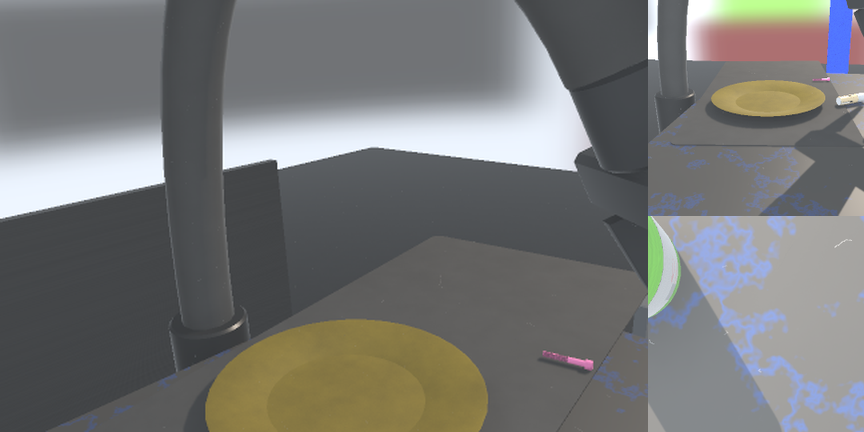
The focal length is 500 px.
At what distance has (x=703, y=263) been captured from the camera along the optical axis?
0.216m

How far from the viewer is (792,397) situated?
22.2cm

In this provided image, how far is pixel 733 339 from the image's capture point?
0.219 m

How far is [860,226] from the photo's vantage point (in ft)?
0.722
